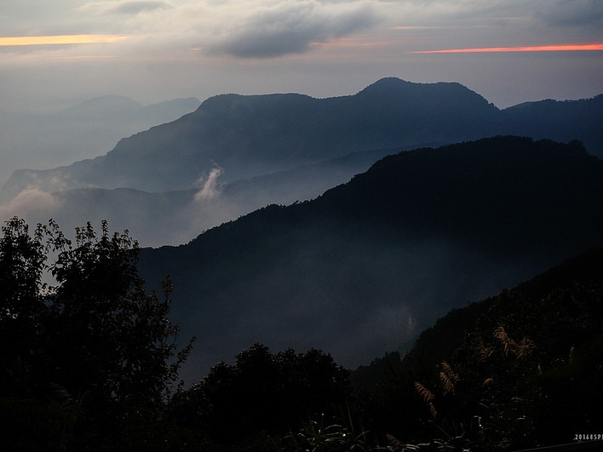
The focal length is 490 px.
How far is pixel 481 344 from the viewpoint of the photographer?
15.2 metres

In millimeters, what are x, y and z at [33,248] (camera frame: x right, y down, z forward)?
(-7914, 654, 14192)

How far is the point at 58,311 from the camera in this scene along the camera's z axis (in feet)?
46.8

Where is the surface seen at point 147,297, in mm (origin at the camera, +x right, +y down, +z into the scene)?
(-4932, 2294, 15477)

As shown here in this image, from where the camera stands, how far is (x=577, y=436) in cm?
565

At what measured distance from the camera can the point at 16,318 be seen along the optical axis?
13580 mm

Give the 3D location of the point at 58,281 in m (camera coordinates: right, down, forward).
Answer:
(-7.37, 1.68, 14.58)

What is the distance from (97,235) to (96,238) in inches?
4.6

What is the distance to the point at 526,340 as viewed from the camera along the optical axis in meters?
13.9

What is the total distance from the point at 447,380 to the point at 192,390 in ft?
34.7

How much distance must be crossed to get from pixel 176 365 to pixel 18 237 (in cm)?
625

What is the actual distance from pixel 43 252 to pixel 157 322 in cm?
404

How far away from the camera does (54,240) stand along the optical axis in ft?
49.2

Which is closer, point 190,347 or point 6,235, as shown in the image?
point 6,235

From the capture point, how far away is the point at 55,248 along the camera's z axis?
15.3 m

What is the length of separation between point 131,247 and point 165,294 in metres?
1.99

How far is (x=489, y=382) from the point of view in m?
10.7

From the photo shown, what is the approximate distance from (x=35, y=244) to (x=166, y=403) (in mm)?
6375

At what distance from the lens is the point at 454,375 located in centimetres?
1121
